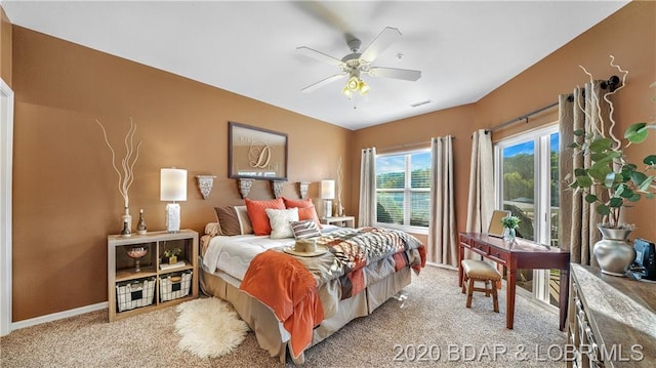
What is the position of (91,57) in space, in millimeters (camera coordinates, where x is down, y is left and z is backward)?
(-1292, 2421, -2490)

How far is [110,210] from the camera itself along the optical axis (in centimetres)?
258

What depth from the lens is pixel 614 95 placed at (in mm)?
1938

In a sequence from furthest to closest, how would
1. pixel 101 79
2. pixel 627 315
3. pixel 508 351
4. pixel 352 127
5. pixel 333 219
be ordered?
pixel 352 127
pixel 333 219
pixel 101 79
pixel 508 351
pixel 627 315

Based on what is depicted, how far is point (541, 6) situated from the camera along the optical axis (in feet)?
6.10

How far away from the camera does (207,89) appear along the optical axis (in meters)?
3.28

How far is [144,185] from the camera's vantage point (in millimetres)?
2785

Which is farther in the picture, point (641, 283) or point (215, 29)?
point (215, 29)

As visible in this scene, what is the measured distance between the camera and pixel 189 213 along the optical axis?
3115 millimetres

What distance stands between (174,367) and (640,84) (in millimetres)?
3925

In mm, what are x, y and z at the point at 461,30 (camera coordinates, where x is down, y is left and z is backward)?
(-1344, -1170, -2125)

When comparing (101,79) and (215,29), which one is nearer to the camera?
(215,29)

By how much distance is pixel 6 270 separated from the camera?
2043 millimetres

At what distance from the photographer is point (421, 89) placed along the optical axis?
338cm

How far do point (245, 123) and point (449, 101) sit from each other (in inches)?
126

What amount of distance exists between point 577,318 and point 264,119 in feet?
12.9

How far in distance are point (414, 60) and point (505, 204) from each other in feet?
7.81

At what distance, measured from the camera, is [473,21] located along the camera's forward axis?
6.60 ft

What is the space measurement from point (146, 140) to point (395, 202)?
13.8ft

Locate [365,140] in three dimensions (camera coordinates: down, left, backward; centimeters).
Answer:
(-95, -82, -536)

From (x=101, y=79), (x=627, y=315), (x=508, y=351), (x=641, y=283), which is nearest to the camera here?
(x=627, y=315)

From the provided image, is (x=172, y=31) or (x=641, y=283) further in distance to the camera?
(x=172, y=31)

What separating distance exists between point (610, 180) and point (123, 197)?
4.00 m
